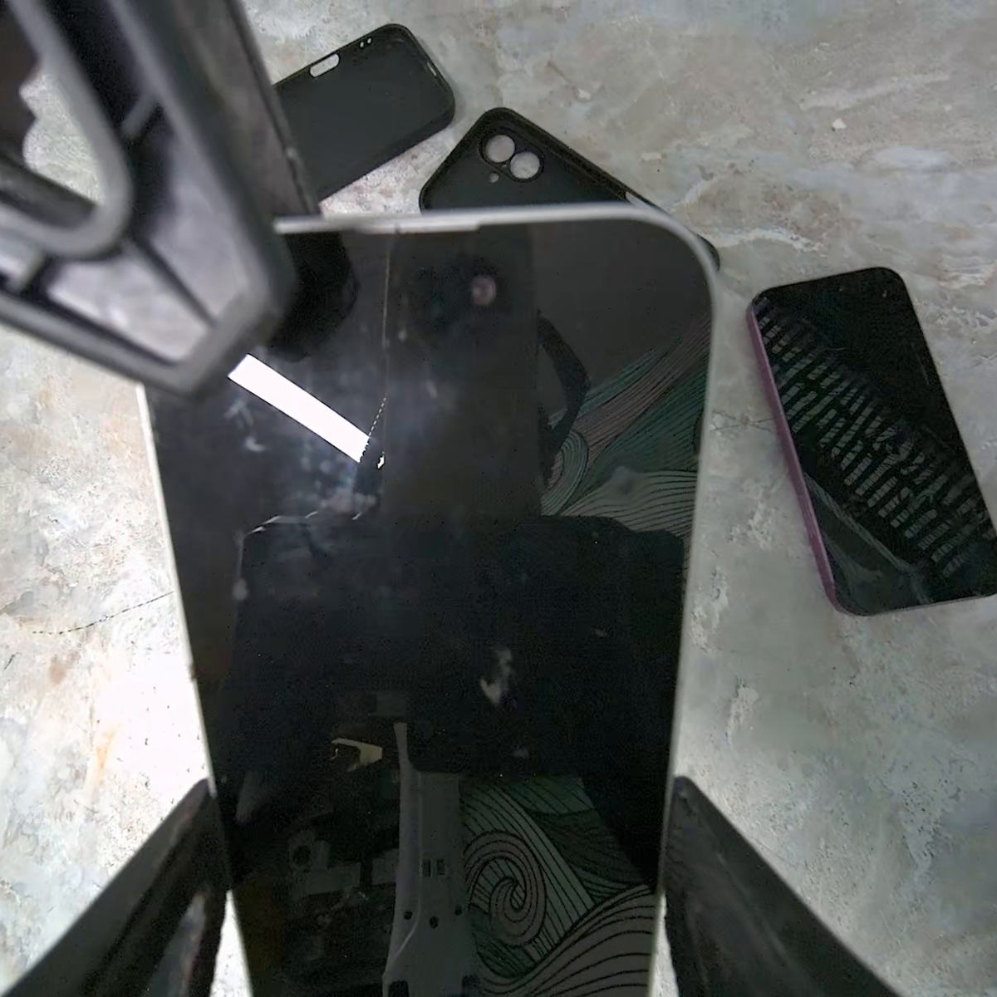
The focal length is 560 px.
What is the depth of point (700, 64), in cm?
31.7
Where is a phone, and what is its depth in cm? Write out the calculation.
Pixel: (908, 548)
Endpoints: (827, 277), (924, 605)
Size in pixels = √((924 − 827)² + (605 − 277)²) = 342 px
Real size ≈ 14.5 cm
Depth = focal length × real size / size in pixels = 560 × 14.5 / 342 = 23.7 cm
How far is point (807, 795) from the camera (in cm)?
22.8
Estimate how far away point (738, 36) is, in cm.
31.9
